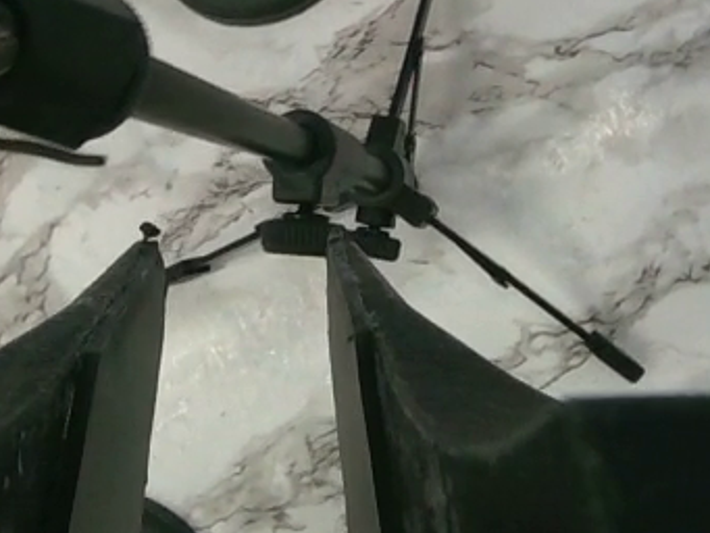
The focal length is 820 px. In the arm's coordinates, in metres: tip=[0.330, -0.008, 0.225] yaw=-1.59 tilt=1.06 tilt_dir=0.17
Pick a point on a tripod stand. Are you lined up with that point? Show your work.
Tripod stand: pixel (232, 123)
Spot straight below the gripper: (425, 273)
Offset right in the picture: about -0.003 m
Offset up in the picture: about 0.026 m
Picture right, in the arm's axes = (cos(yaw), sin(yaw)) = (cos(-1.59), sin(-1.59)) = (-0.019, -1.000)
Picture up, in the arm's axes = (-sin(yaw), cos(yaw)) = (1.000, -0.019)
Move = offset right * picture right + offset up * picture up = -0.003 * (-0.019, -1.000) + 0.026 * (1.000, -0.019) = (0.026, 0.003) m
New position = tip + move = (0.330, -0.008) + (0.026, 0.003) = (0.356, -0.005) m
Distance to move = sqrt(0.026^2 + 0.003^2) = 0.026 m
Lined up (within 0.02 m)? 0.026 >= 0.02, so no
